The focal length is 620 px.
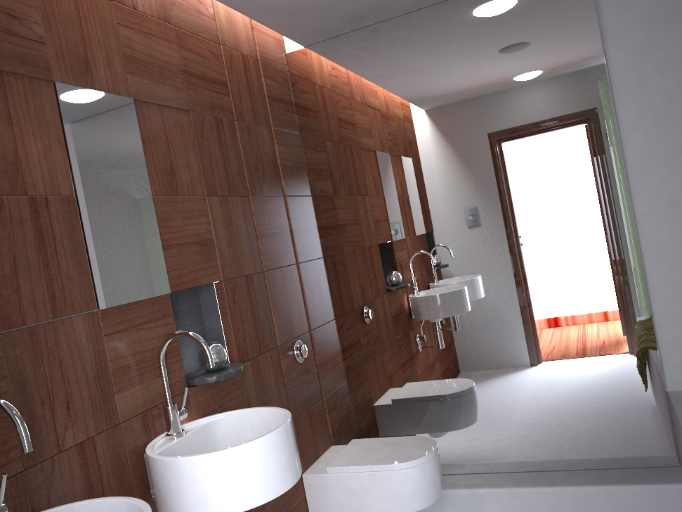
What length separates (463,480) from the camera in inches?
115

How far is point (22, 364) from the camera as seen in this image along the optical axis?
1466 millimetres

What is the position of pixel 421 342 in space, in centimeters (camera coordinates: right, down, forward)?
(39, 41, 301)

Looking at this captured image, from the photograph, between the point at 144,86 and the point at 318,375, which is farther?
the point at 318,375

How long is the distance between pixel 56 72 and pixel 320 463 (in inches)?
72.4

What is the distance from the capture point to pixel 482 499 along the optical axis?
110 inches

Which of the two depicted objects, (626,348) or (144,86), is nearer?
(144,86)

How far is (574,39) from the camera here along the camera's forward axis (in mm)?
2641

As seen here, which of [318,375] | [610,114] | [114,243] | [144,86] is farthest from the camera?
[318,375]

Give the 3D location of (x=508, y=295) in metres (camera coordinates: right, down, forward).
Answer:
(0.76, 0.18, 2.84)

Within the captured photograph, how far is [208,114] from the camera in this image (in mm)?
2402

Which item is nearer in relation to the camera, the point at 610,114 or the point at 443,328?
the point at 610,114

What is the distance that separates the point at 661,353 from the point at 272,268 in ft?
5.55

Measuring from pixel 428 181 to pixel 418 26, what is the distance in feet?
2.35

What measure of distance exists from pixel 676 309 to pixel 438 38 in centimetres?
157

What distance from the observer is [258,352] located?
8.02 feet

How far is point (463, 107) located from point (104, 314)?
1.84 m

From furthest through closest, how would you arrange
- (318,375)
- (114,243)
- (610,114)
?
(318,375)
(610,114)
(114,243)

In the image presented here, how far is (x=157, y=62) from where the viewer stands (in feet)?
7.06

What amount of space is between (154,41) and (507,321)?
1.88 m

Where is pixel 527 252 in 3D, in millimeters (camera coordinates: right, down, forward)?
(834, -14, 2790)

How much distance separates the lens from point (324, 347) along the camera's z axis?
2.98 meters

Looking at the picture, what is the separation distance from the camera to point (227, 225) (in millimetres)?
2390
